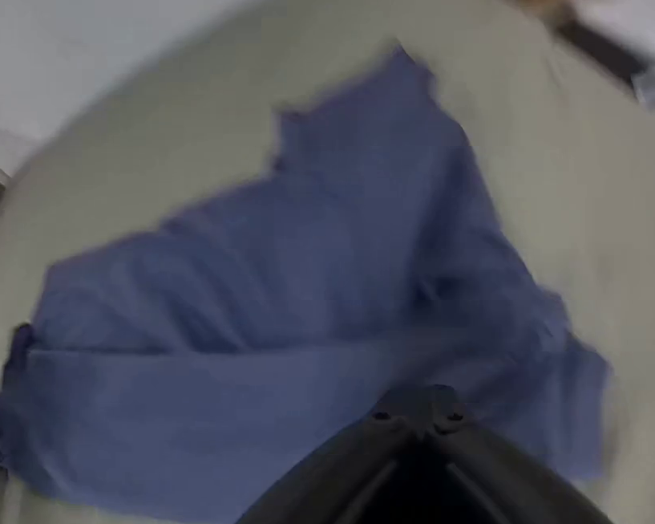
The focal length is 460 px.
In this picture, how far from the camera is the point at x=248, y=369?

0.313m.

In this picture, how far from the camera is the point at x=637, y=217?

0.233m.

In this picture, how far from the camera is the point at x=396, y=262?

0.295m.

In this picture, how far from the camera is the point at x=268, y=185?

0.407m.

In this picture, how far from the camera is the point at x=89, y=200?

0.682m.

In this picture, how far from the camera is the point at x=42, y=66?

1.037m.

